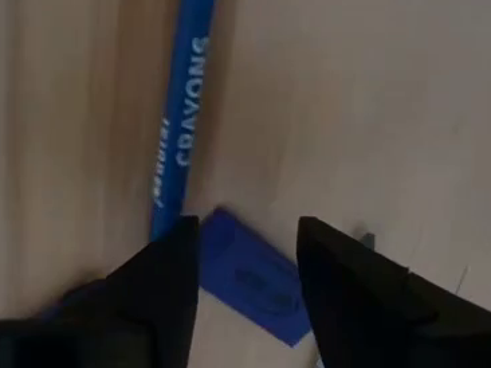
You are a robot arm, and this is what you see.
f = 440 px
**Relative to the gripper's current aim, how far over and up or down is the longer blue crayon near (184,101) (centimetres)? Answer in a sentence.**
Go 1.7 cm to the left and 3.5 cm up.

